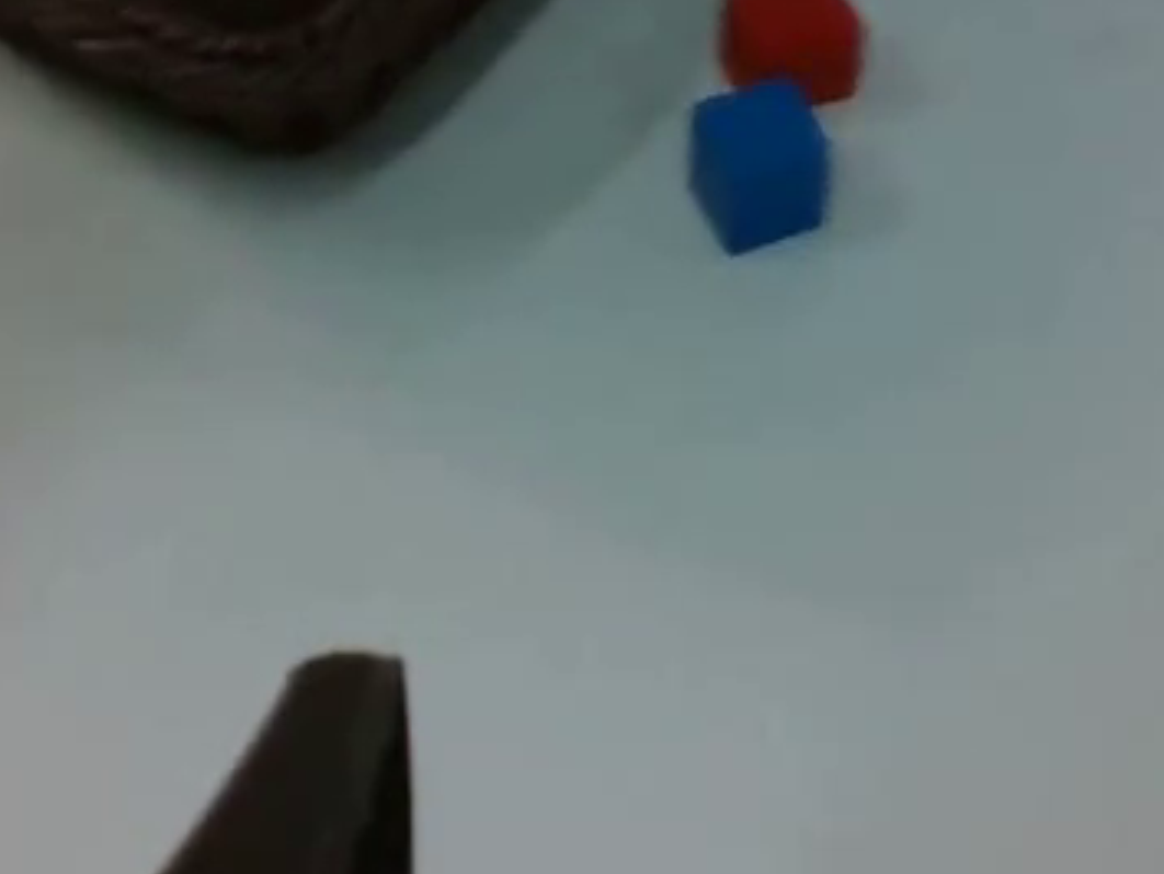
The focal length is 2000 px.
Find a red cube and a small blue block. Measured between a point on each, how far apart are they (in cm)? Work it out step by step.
Red cube: pixel (794, 27), depth ≈ 53.4 cm
Small blue block: pixel (754, 149), depth ≈ 50.2 cm
Gap in the image plane ≈ 3.7 cm
Depth gap = 53.4 − 50.2 = 3.2 cm
Total distance = √(gap in the image plane² + depth gap²) = √(3.7² + 3.2²) = 4.9 cm
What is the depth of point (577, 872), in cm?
40.6
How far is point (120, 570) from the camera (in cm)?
46.2
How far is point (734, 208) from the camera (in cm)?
50.5
